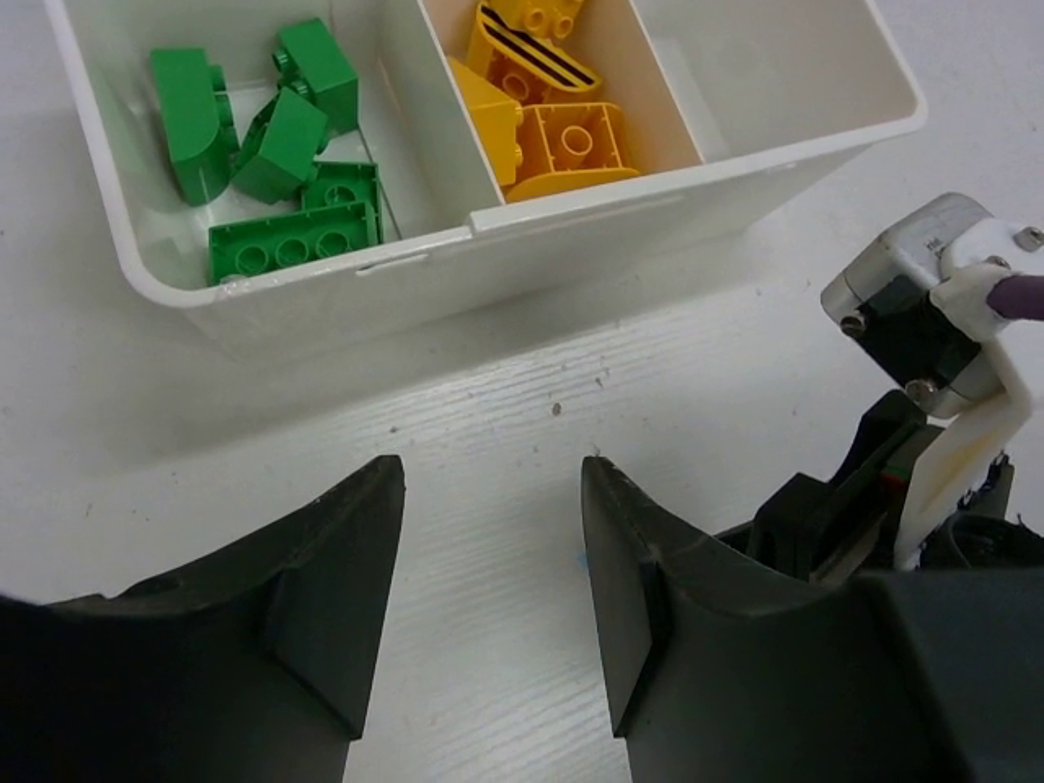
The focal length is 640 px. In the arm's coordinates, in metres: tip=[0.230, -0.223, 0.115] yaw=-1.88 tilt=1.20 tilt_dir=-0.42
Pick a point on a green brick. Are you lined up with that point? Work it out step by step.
Green brick: pixel (248, 248)
Where the gripper would land if lowered straight down: (436, 521)
Offset right in the image ≈ -0.078 m
Offset up in the image ≈ 0.098 m
Image right, in the arm's axes = (cos(yaw), sin(yaw)) = (cos(-1.88), sin(-1.88)) = (-0.304, -0.953)
Image up, in the arm's axes = (-sin(yaw), cos(yaw)) = (0.953, -0.304)
Move = offset right * image right + offset up * image up = -0.078 * (-0.304, -0.953) + 0.098 * (0.953, -0.304) = (0.117, 0.045) m
New position = tip + move = (0.230, -0.223) + (0.117, 0.045) = (0.347, -0.178) m
Distance to move = sqrt(0.117^2 + 0.045^2) = 0.125 m
Lined up (within 0.02 m)? 0.125 >= 0.02, so no
